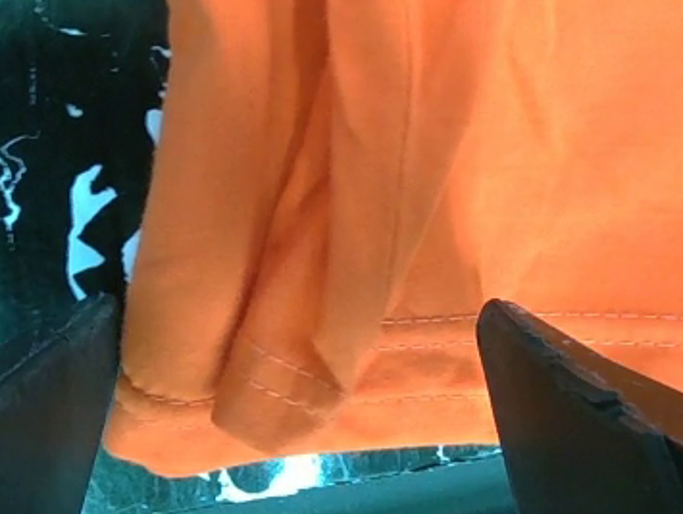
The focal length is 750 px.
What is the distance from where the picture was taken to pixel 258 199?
13.4cm

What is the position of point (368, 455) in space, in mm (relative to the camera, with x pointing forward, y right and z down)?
(181, 6, 47)

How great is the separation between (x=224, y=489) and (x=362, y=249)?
0.076m

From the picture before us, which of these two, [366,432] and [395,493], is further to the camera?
[395,493]

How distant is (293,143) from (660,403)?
72 mm

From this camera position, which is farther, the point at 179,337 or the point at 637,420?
the point at 179,337

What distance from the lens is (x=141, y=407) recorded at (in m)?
0.143

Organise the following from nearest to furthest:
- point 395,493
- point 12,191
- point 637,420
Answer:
1. point 637,420
2. point 12,191
3. point 395,493

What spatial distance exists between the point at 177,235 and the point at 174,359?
0.024 m

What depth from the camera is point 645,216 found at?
161 mm

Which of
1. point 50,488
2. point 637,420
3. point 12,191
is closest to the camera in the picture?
point 637,420

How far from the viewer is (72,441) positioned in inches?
4.95

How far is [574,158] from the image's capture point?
152 millimetres

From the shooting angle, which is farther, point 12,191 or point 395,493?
point 395,493

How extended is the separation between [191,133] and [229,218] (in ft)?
0.055

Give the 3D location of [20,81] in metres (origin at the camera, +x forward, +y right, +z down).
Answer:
(0.129, -0.057, -0.031)

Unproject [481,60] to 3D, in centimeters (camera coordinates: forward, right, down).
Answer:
(13.0, 2.4, -3.4)

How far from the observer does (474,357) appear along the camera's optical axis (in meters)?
0.161

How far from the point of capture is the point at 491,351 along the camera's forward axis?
14.4cm

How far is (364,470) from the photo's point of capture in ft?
0.602

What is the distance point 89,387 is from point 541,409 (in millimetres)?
78

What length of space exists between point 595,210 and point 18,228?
11.5 cm

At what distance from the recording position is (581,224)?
15.8cm
